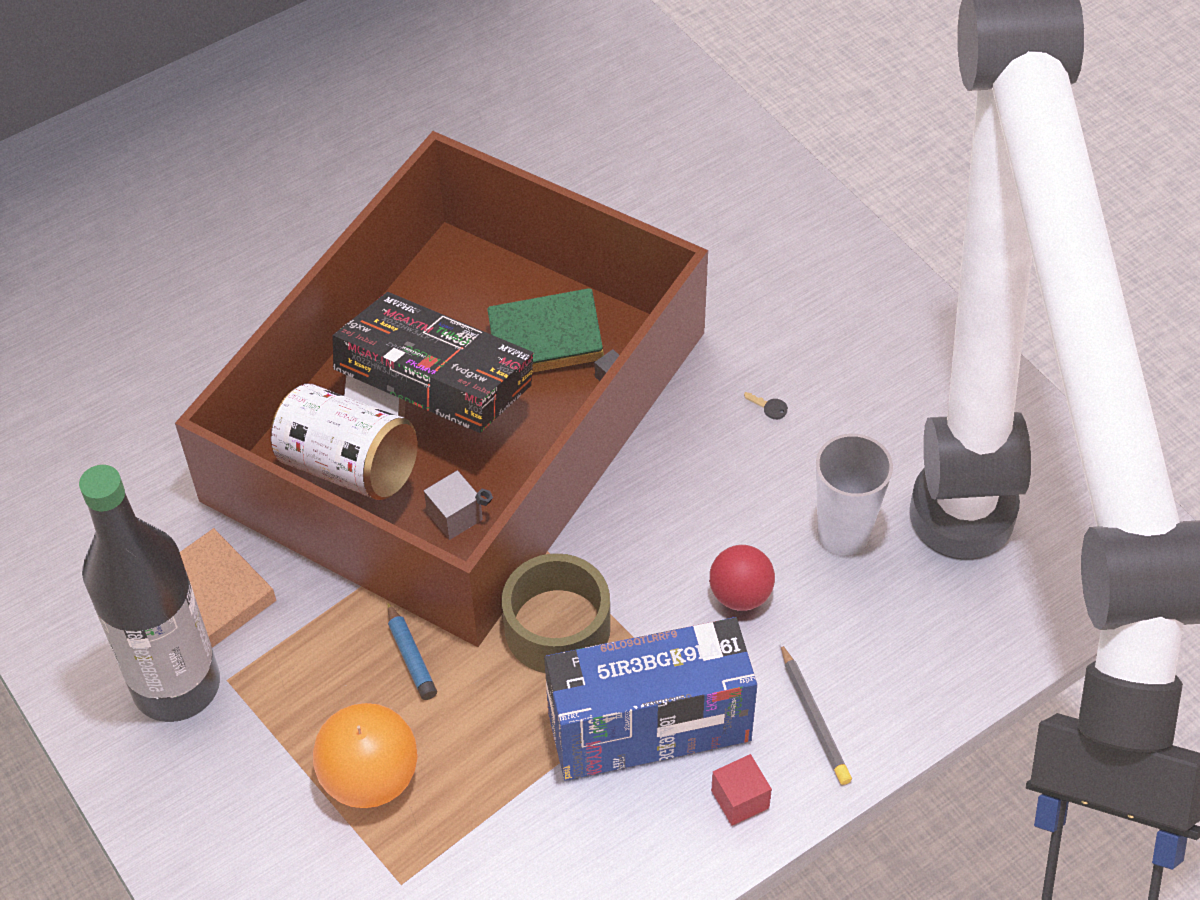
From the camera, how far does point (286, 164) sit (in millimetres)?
2066

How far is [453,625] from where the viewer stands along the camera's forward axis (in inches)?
68.00

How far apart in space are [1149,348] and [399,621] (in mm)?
1501

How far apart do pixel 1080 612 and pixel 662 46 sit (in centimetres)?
78.7

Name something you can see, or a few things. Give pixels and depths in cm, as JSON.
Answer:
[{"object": "block", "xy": [453, 505], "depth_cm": 177.2}, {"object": "key", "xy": [769, 406], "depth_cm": 187.5}]

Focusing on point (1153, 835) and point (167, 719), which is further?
point (1153, 835)

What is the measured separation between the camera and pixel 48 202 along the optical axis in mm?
2040

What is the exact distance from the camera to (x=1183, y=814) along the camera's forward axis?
1382 millimetres

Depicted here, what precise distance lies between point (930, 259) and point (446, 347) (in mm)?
1333

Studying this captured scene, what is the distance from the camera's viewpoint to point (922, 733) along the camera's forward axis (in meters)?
1.681

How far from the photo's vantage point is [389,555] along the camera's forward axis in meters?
1.692

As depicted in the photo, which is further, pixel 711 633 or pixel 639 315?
pixel 639 315

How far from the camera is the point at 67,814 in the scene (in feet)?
8.073

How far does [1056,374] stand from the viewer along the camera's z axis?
2.833m

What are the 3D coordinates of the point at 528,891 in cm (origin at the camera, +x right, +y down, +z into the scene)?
(-5.7, 35.1, 160.4)

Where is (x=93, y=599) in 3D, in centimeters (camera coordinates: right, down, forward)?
(-39.0, 11.5, 155.7)

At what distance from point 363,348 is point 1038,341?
1.367 meters

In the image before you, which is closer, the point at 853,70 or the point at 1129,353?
the point at 1129,353
